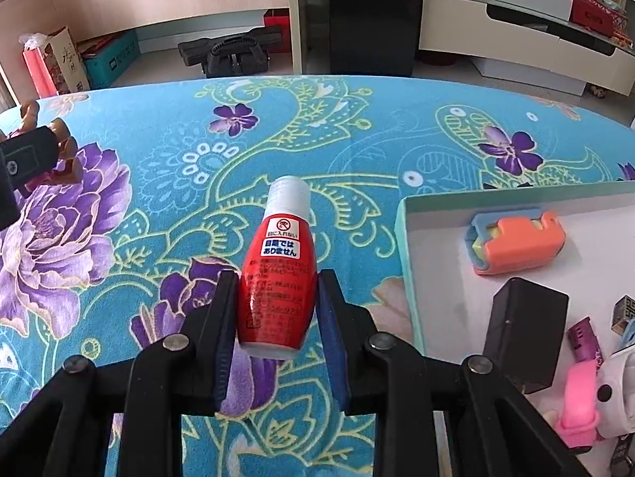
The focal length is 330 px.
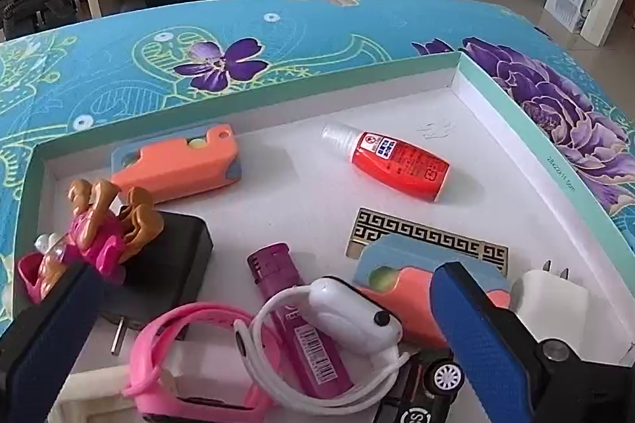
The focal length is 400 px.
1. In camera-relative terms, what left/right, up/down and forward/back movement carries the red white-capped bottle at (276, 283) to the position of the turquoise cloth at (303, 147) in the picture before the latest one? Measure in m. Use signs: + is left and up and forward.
[-0.022, 0.065, 0.147]
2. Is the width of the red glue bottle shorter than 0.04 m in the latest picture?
Yes
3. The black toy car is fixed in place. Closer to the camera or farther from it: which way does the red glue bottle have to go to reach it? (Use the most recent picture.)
closer
